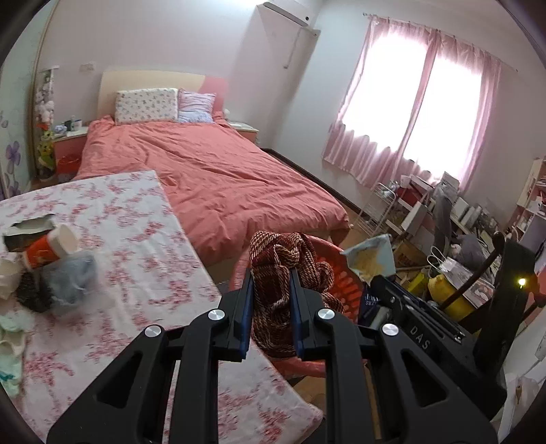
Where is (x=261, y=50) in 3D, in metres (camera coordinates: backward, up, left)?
(-2.082, 2.262, 0.145)

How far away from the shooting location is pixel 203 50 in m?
1.694

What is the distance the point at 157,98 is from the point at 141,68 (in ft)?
1.519

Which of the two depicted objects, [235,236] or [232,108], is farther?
[232,108]

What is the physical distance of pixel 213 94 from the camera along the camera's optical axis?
205.7cm

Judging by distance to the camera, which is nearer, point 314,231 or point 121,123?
point 314,231

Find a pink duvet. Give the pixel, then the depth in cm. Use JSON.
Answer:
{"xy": [211, 170], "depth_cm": 114.5}

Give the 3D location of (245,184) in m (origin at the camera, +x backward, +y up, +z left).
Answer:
(-1.093, 0.202, 0.143)

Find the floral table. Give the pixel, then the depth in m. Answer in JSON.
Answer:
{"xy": [136, 239], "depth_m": 0.272}

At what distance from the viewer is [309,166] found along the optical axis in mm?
2848

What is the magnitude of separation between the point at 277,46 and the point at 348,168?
1.981 m

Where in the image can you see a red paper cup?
(51, 246)

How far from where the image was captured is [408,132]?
5.559 feet

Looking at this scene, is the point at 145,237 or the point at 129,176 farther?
the point at 129,176

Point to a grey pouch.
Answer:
(28, 230)

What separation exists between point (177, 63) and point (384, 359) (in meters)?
2.608

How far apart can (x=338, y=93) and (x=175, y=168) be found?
230.1 cm

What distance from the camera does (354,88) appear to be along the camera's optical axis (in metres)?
2.054

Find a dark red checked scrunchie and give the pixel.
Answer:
(290, 252)

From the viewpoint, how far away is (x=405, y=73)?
5.026 feet

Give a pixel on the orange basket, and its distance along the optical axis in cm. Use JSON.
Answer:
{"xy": [341, 284], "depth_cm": 42.9}

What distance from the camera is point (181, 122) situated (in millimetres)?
1810

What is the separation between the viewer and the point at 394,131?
6.081 feet
